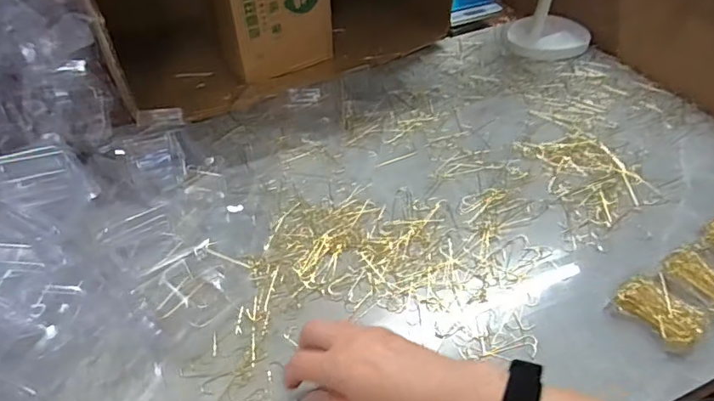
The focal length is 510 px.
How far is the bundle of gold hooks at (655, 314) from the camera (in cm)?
45.6
